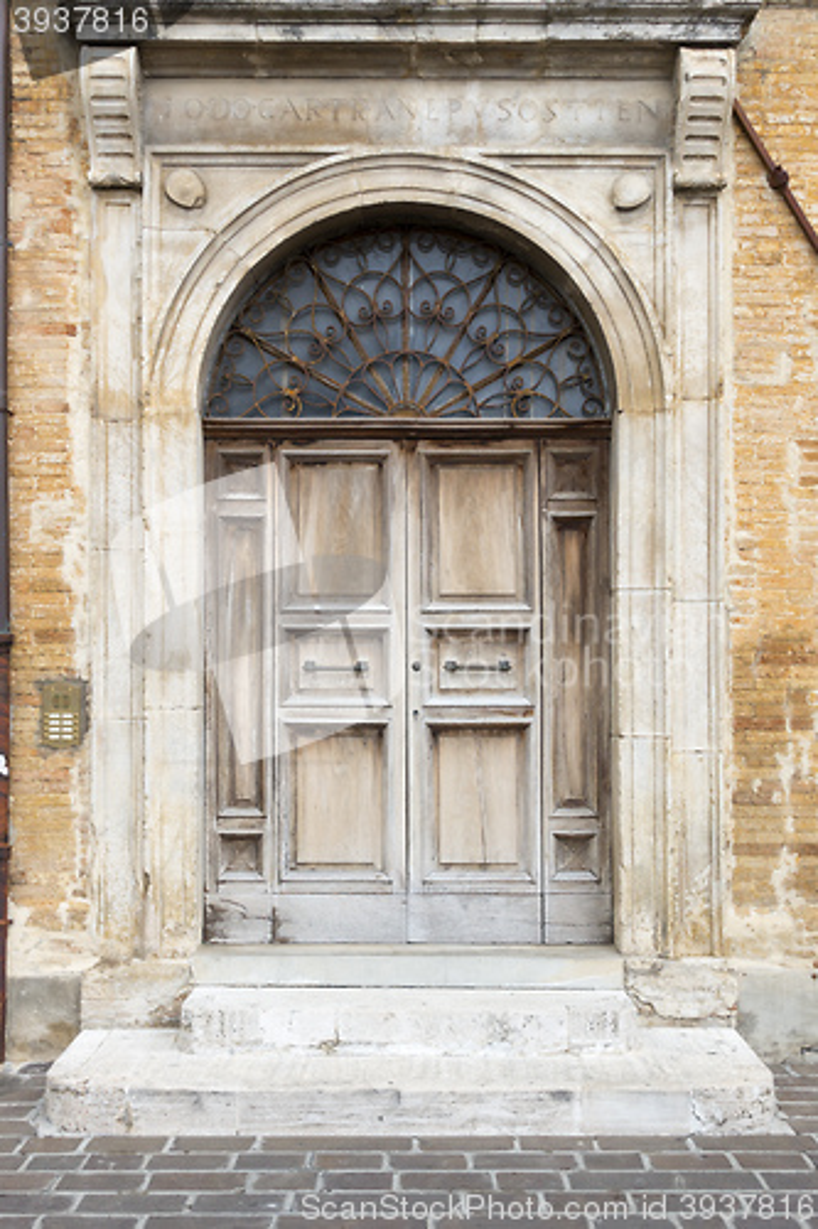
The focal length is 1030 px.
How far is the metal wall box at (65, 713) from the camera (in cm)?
495.3
